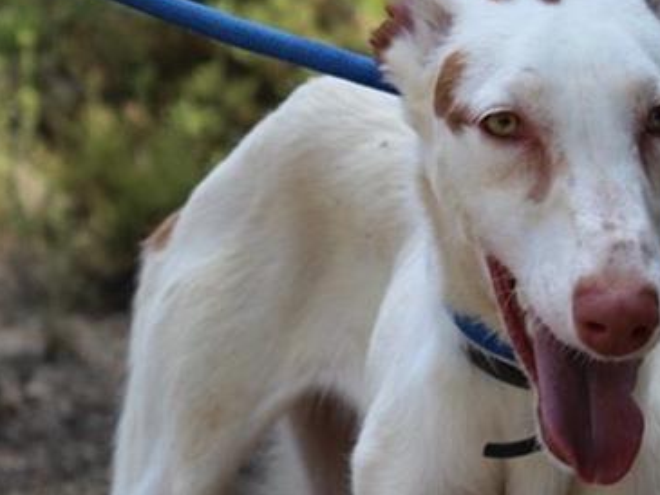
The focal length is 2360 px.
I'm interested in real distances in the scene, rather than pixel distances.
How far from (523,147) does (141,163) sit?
6.67m

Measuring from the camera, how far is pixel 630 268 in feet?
7.79

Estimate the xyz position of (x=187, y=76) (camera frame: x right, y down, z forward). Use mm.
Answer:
(-647, -775, 10764)

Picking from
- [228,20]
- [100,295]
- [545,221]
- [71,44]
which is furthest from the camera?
[71,44]

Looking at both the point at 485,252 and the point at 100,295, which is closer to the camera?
the point at 485,252

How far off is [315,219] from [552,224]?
4.13 ft

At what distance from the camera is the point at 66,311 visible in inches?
336

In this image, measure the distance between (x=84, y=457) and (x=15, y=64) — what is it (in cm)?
463

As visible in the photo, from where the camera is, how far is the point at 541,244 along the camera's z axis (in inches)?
98.4

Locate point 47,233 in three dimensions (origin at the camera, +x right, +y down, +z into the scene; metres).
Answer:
(-1.05, -0.05, 8.82)

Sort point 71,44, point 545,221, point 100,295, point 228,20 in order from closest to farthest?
point 545,221
point 228,20
point 100,295
point 71,44

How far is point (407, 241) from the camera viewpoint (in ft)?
11.3

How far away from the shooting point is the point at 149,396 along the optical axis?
3.78 meters

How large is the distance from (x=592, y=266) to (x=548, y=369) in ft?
0.71

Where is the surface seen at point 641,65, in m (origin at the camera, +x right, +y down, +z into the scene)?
(0.34, -0.20, 2.57)

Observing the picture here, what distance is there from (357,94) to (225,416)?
563mm

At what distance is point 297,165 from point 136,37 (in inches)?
277

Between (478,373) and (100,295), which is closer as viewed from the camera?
(478,373)

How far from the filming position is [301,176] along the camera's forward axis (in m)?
3.75

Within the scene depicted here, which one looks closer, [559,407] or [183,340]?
[559,407]

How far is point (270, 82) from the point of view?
416 inches

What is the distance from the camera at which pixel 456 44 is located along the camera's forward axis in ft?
9.13

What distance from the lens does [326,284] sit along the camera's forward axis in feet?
12.1
